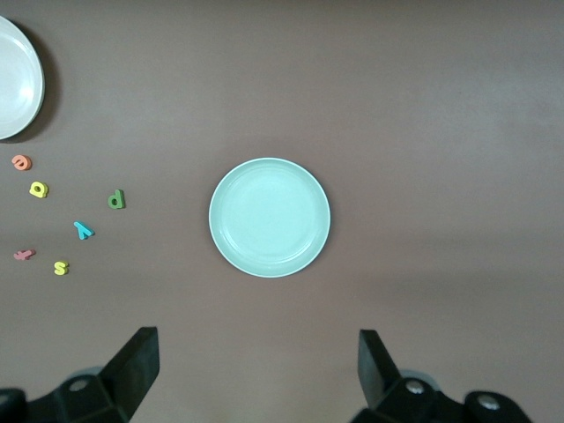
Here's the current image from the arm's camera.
Q: check: width of the blue plate @ (269, 207) < 8.8 centimetres?
A: no
